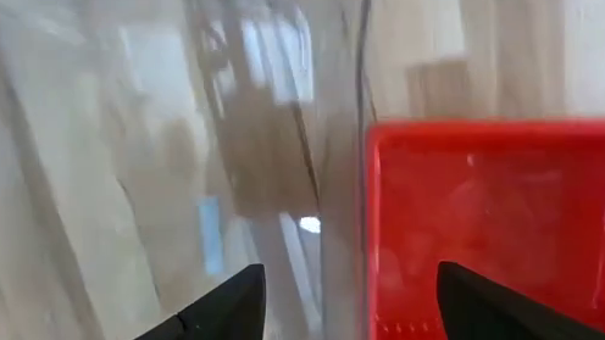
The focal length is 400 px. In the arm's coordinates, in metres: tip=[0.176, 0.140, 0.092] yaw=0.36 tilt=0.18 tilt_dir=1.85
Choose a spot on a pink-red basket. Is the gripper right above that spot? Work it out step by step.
Pink-red basket: pixel (531, 249)
Where the gripper would land: (336, 208)
Offset right in the picture ≈ 0.115 m
Offset up in the picture ≈ -0.025 m
Picture right, in the arm's axes = (cos(yaw), sin(yaw)) = (cos(0.36), sin(0.36)) = (0.936, 0.352)
Picture up, in the arm's axes = (-sin(yaw), cos(yaw)) = (-0.352, 0.936)
Move = offset right × picture right + offset up × picture up = 0.115 × (0.936, 0.352) + (-0.025) × (-0.352, 0.936) = (0.116, 0.017) m
Target = tip + move = (0.176, 0.140) + (0.116, 0.017) = (0.292, 0.157) m
Length of the move = √(0.116² + 0.017²) = 0.117 m
Lined up (within 0.02 m)? 0.117 ≥ 0.02, so no
